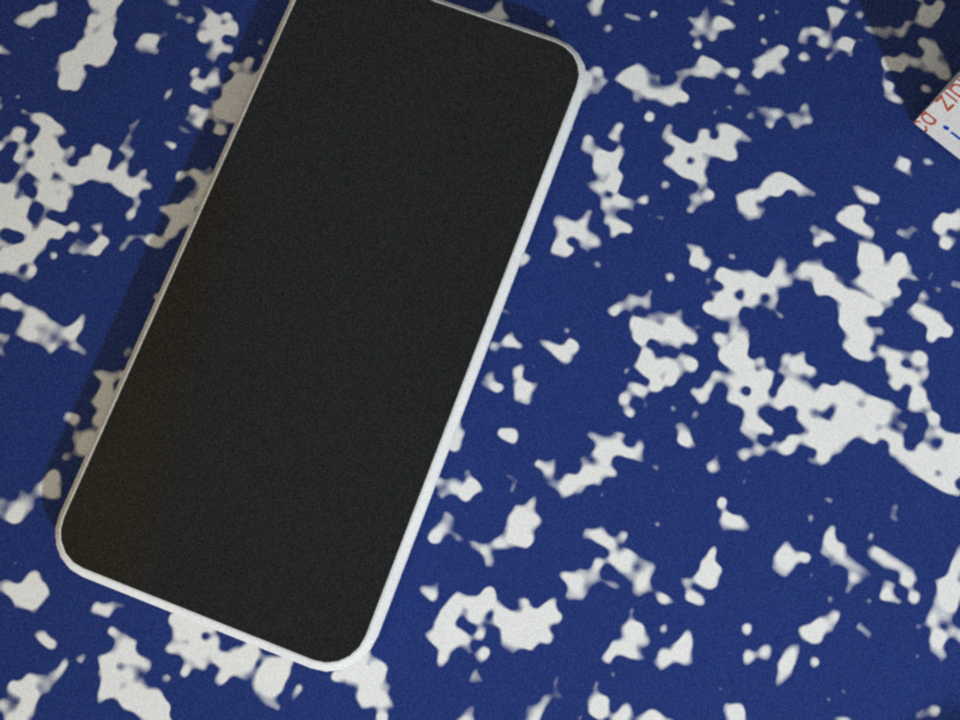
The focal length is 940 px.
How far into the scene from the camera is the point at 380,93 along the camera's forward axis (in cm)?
22.5

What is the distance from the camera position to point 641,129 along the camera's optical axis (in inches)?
9.11

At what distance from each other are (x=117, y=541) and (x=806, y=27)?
8.06 inches

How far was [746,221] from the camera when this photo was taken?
0.744 feet

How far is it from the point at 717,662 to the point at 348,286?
11.8cm

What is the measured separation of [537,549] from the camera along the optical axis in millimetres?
213

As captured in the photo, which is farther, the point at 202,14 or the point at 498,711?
the point at 202,14

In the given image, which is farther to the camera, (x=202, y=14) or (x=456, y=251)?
(x=202, y=14)

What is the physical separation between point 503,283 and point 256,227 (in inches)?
2.32

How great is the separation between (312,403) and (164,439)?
34 mm

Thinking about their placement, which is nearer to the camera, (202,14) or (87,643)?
(87,643)

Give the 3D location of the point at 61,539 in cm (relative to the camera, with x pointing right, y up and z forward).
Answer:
(-9.2, -3.9, 20.7)

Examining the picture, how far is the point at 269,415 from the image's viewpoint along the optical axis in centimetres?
21.1

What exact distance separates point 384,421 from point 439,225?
0.155 feet

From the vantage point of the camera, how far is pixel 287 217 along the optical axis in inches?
8.66

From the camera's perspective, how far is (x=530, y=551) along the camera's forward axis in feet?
0.70

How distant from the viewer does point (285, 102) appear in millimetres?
225

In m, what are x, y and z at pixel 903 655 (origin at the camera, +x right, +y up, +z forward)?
(0.093, -0.065, 0.208)

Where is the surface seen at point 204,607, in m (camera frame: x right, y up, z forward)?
(-0.060, -0.054, 0.204)

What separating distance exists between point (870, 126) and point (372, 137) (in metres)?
0.12

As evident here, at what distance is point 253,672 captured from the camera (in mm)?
209
